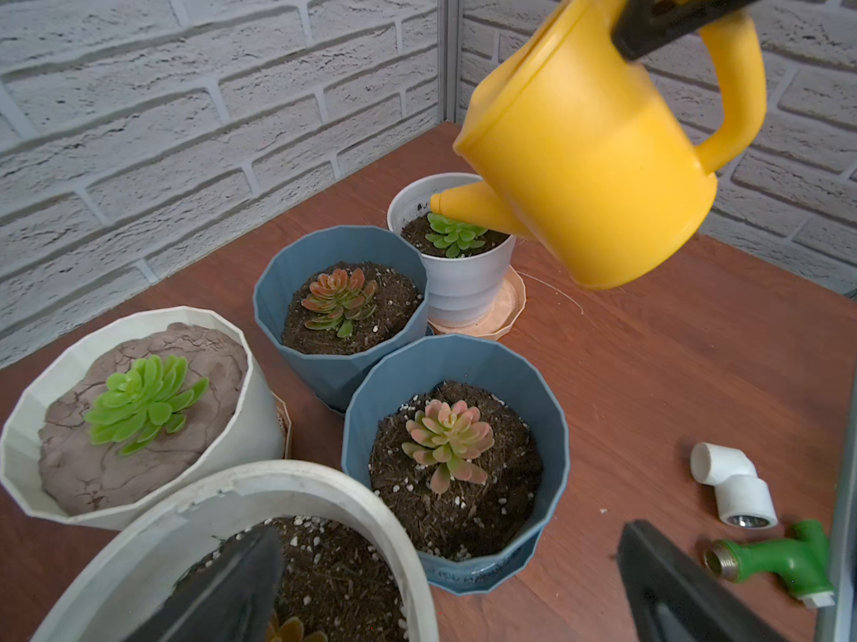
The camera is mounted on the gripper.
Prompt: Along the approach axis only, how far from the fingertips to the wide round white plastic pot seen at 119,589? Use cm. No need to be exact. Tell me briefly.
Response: Roughly 4 cm ahead of the tips.

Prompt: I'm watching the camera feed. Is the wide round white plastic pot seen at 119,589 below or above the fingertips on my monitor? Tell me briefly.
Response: In the shot, the wide round white plastic pot seen at 119,589 is below the fingertips.

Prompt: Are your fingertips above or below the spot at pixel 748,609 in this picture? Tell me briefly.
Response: In the picture, the fingertips are above the spot at pixel 748,609.

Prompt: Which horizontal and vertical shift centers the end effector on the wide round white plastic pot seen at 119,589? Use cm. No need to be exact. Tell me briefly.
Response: Slide 16 cm to the left and 9 cm down.

